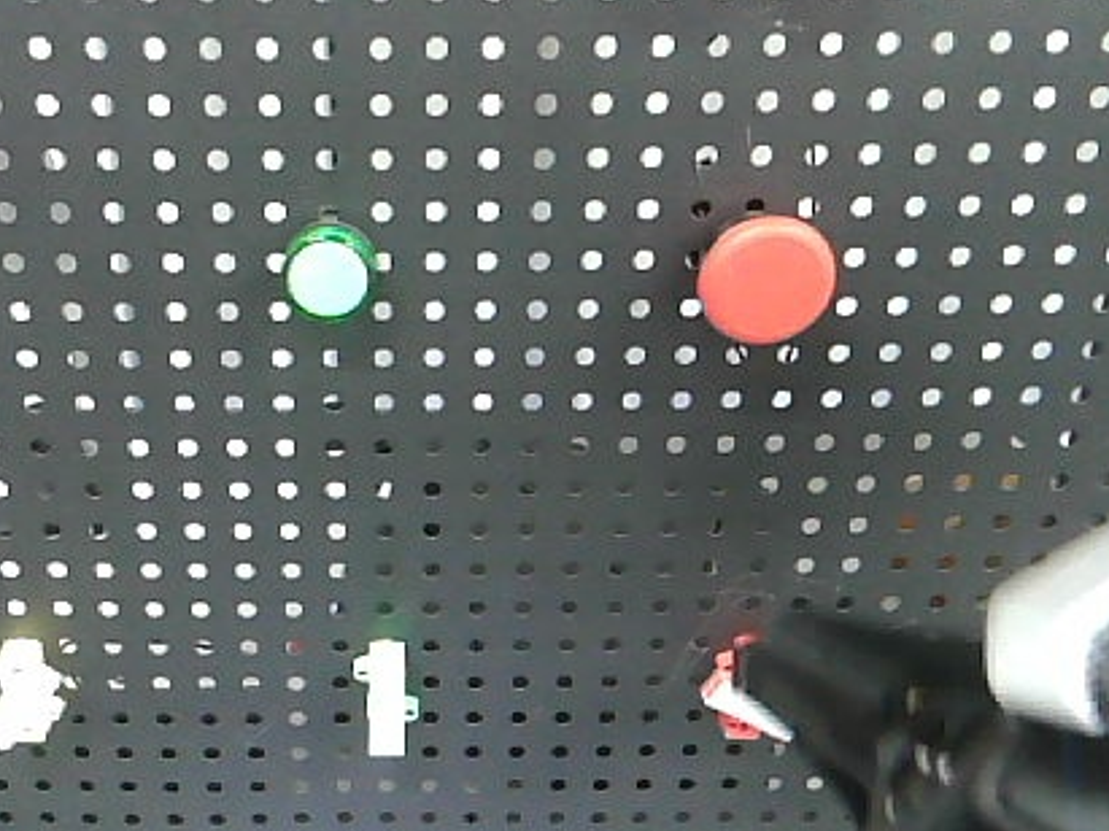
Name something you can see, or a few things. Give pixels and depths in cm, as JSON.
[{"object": "green round push button", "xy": [330, 273], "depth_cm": 38.9}]
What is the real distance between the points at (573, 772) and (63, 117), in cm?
28.9
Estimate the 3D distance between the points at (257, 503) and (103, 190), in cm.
11.3
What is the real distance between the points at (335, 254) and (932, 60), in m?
0.179
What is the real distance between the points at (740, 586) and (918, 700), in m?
0.078
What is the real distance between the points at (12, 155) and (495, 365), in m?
0.157
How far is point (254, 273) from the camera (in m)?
0.403
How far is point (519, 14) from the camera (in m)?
0.368
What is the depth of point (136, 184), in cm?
38.9
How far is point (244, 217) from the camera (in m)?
0.394
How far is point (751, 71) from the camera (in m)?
0.377
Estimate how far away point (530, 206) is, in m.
0.392
